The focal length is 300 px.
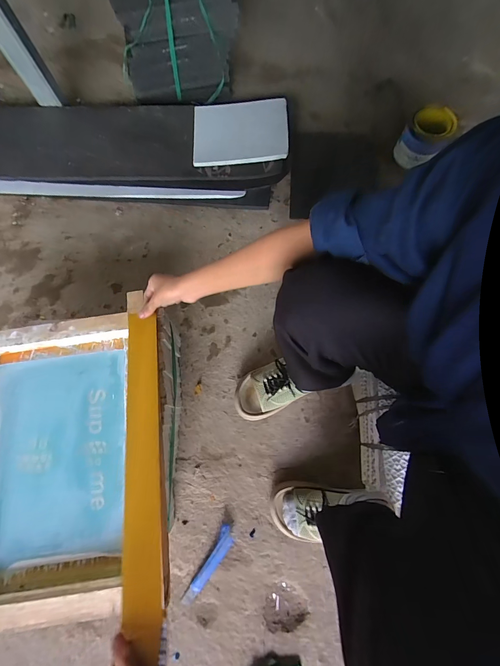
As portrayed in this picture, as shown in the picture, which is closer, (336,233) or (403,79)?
(336,233)

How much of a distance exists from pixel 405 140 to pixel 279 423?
0.788 metres

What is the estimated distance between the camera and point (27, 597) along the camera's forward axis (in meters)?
0.466

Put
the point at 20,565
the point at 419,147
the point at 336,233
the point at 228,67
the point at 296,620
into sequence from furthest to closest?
the point at 228,67 → the point at 419,147 → the point at 296,620 → the point at 20,565 → the point at 336,233

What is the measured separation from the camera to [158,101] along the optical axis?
3.056ft

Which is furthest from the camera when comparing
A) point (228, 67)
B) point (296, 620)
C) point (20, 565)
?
point (228, 67)

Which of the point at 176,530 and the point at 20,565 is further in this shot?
the point at 176,530

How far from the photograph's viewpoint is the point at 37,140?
838 mm

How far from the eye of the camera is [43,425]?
55.4 centimetres

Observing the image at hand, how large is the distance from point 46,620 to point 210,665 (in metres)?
0.324

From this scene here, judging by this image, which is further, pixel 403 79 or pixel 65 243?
pixel 403 79

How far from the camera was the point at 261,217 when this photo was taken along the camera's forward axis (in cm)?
81.0

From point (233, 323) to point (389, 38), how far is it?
117.4 centimetres

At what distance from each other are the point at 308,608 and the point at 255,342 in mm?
541

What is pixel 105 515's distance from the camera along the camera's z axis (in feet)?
1.668

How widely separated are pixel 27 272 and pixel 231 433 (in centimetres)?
67.1

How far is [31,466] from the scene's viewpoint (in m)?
0.532

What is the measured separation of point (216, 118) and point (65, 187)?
0.463m

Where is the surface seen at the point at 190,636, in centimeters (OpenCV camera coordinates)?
(-11.3, 57.9, 57.9)

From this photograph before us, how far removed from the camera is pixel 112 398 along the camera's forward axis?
1.859ft

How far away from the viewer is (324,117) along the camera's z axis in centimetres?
93.0

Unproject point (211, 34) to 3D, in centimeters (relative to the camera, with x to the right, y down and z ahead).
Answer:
(-10.5, -81.5, 83.0)

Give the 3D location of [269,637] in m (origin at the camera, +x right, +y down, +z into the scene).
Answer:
(0.038, 0.577, 0.575)
